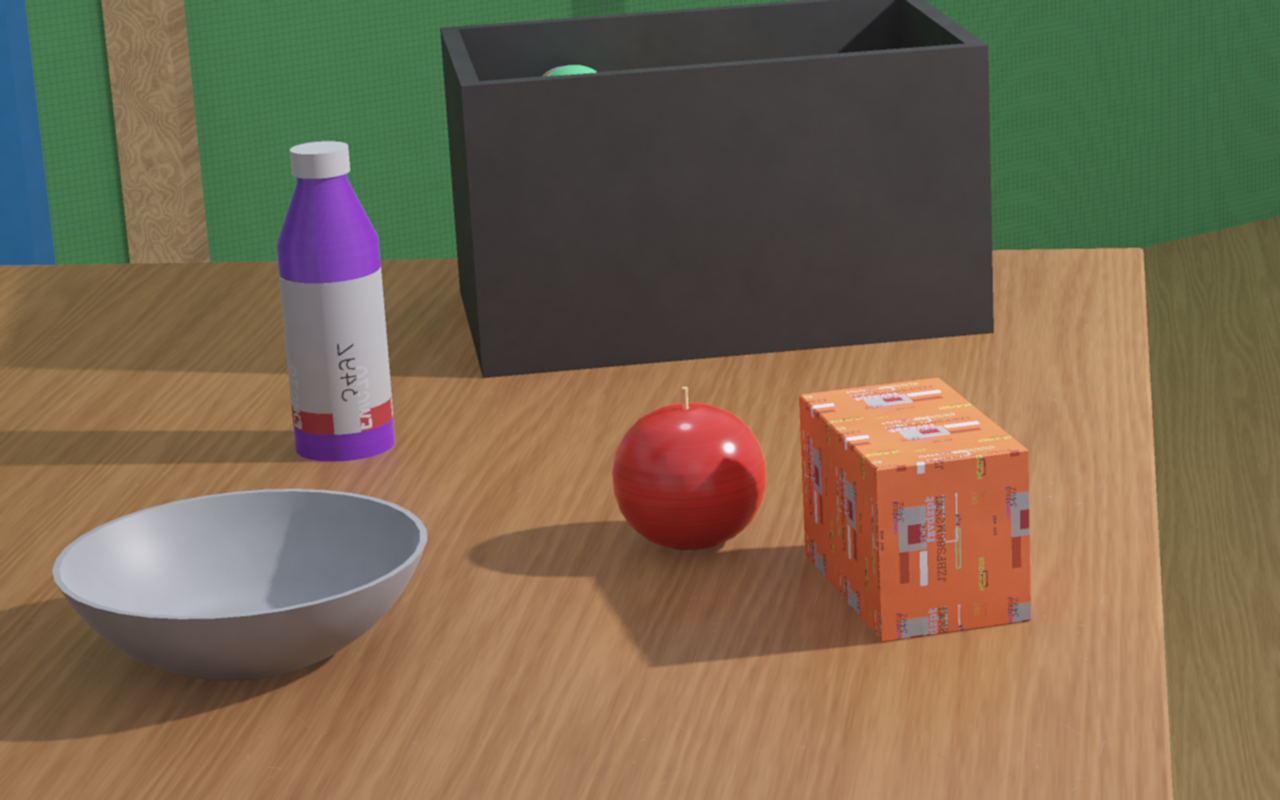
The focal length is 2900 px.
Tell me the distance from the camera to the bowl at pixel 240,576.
The bowl at pixel 240,576 lies at roughly 1.33 metres from the camera.

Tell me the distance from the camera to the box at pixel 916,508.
Measured from the camera, the box at pixel 916,508 is 1.23 metres away.

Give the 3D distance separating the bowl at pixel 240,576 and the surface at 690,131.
As the crow flies, the bowl at pixel 240,576 to the surface at 690,131 is 0.44 metres.

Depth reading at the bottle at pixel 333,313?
The camera sees the bottle at pixel 333,313 at a depth of 1.51 metres.

